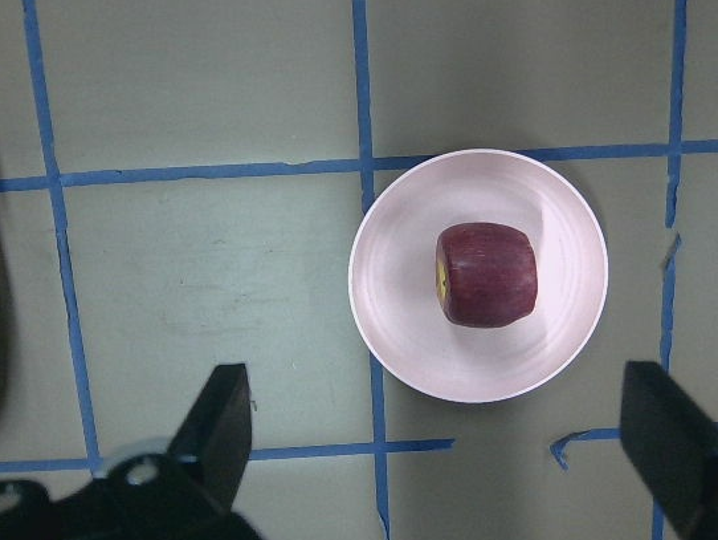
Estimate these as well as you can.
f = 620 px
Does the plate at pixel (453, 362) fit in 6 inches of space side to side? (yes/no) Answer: no
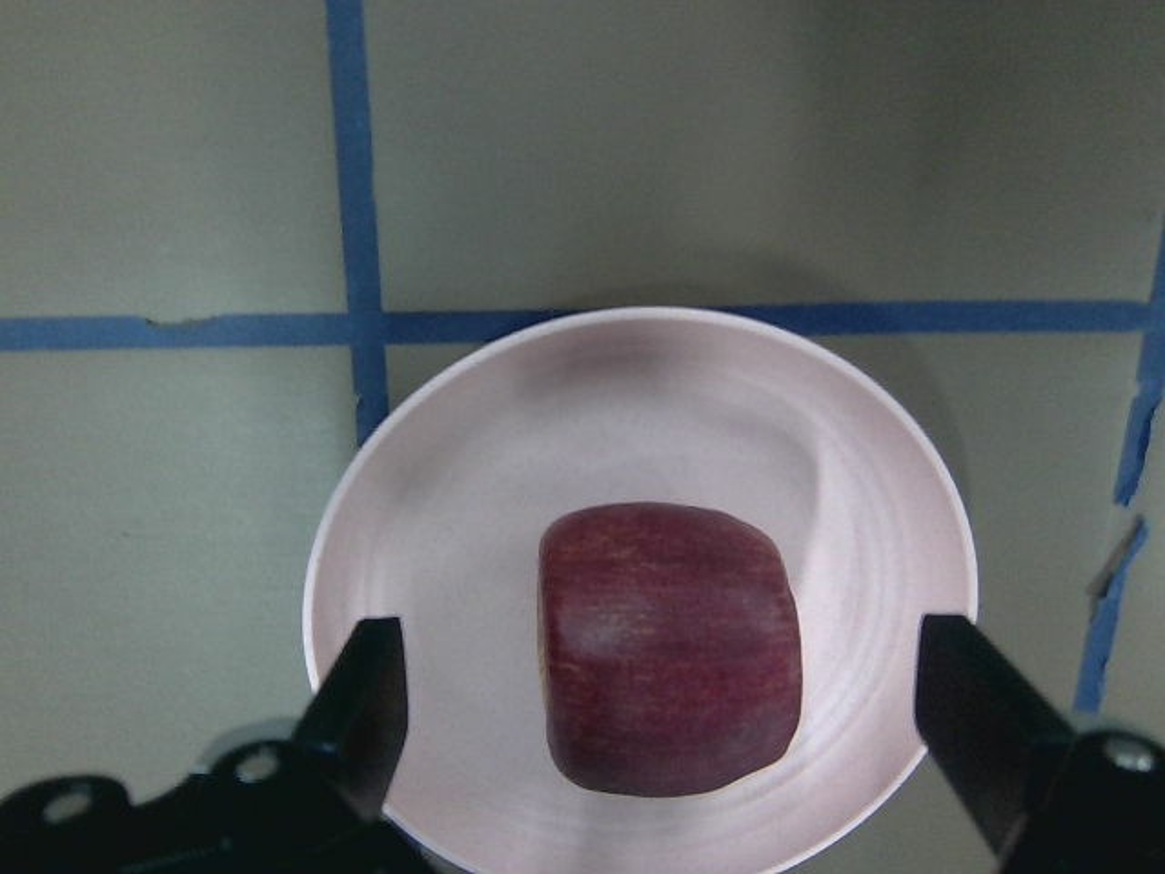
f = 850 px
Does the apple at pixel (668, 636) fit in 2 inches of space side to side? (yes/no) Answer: no
